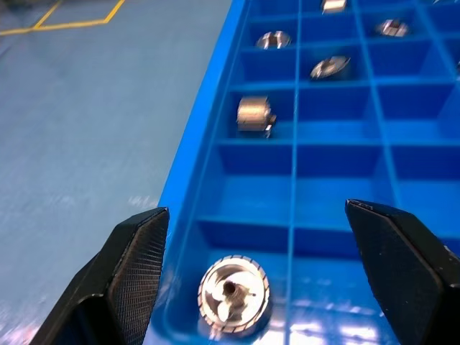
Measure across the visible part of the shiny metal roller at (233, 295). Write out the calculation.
Actual size ~ 3.6 cm
Edges: (198, 295), (269, 295)
Size in pixels = 269 - 198 = 71 px
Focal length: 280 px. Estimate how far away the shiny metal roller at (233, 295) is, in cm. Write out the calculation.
Depth = focal length * actual size / size in pixels = 280 * 3.6 / 71 = 14.2 cm
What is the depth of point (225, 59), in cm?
21.3
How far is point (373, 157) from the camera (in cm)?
17.3
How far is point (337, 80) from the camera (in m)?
0.227
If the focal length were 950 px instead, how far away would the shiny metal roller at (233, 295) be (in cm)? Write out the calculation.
Depth = focal length * actual size / size in pixels = 950 * 3.6 / 71 = 48.2 cm
